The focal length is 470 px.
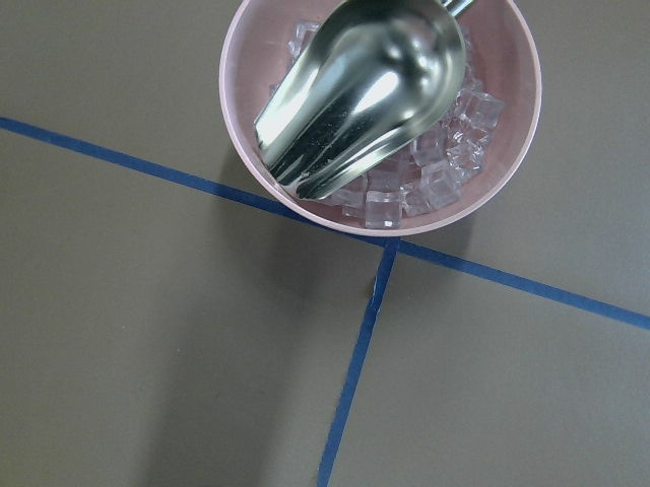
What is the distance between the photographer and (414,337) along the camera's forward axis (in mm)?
365

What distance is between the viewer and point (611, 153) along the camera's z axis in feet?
1.274

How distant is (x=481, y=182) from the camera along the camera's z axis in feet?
1.039

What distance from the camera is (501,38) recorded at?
32.2cm

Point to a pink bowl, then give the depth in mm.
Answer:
(254, 121), 316 mm

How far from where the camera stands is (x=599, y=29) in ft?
1.324

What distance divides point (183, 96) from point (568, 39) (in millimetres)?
330

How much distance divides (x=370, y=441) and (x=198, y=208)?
0.224 metres

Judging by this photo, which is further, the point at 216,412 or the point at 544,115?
the point at 544,115

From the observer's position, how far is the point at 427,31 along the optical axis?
296mm

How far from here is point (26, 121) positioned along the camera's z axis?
15.07 inches

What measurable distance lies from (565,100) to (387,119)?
0.187 m

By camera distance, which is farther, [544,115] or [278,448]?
[544,115]

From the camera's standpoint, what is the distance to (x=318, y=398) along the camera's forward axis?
358 mm

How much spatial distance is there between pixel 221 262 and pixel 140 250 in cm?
6.5

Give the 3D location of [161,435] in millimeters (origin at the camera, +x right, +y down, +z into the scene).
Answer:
(-123, 146, 352)

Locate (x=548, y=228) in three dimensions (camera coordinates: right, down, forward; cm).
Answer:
(18.0, -1.1, 37.9)
